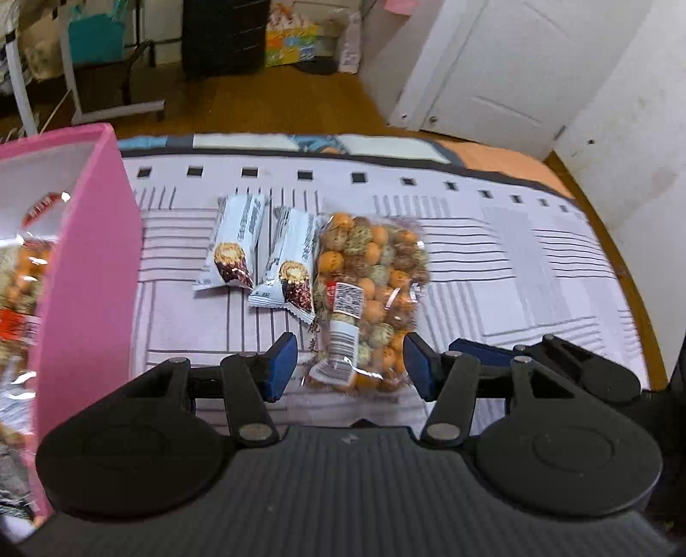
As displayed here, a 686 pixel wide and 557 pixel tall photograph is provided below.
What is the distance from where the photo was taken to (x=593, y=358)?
147 mm

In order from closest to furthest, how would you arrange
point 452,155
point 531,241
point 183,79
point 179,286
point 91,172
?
point 91,172 < point 179,286 < point 531,241 < point 452,155 < point 183,79

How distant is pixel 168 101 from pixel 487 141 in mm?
1404

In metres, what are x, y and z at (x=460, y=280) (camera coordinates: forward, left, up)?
(0.283, -0.105, -0.015)

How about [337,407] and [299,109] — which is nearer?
[337,407]

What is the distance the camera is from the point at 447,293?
0.27 meters

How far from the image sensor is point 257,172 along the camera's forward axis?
29.7cm

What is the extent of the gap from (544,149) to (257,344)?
1.80m

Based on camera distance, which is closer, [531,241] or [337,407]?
[337,407]

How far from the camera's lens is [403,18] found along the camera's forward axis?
96.6 centimetres

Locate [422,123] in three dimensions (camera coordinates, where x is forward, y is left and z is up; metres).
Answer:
(1.214, -0.311, 0.583)

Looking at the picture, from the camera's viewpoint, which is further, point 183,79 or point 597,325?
point 183,79

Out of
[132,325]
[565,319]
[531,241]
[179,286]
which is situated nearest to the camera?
[132,325]

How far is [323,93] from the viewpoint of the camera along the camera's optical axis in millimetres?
1235

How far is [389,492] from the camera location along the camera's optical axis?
42 millimetres

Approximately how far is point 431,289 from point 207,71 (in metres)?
1.35

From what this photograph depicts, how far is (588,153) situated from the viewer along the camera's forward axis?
1220 millimetres

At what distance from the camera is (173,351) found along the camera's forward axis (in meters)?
0.19

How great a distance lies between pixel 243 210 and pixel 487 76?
1237mm

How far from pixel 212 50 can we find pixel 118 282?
4.215 ft

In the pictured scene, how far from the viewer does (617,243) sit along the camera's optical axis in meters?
1.13

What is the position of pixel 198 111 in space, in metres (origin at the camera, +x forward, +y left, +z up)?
(0.975, 0.538, 0.551)

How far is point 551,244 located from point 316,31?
145.9 cm
